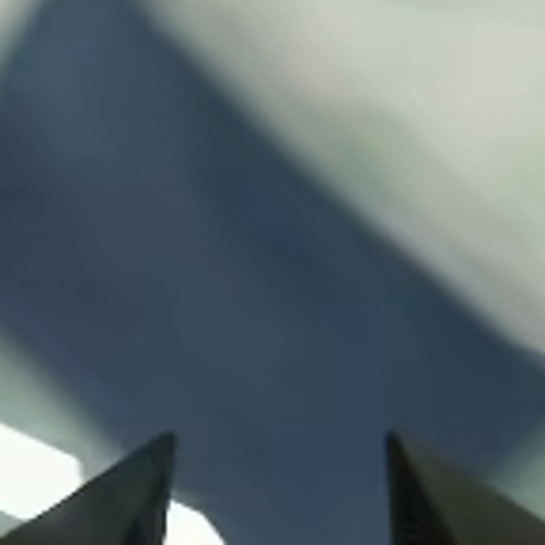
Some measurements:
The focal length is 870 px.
I need to know: is the spot at pixel (x=505, y=535) nearer the camera than the spot at pixel (x=244, y=232) is? Reply YES or NO.
Answer:
YES
Find which of the spot at pixel (x=24, y=39) and the spot at pixel (x=421, y=535) lies farther from the camera.
Answer:
That's the spot at pixel (x=24, y=39).
Guess how far the spot at pixel (x=448, y=452) is from the lens.
Answer:
0.365 m, roughly.
Checking: how far is the spot at pixel (x=213, y=153) from my camera right now?
Answer:
Approximately 0.390 m.
what is distance of the spot at pixel (x=270, y=115) to the camera
Answer:
I'd estimate 0.374 m.
Calculate the distance from the spot at pixel (x=505, y=535) to the spot at pixel (x=244, y=232).
Answer:
roughly 0.263 m
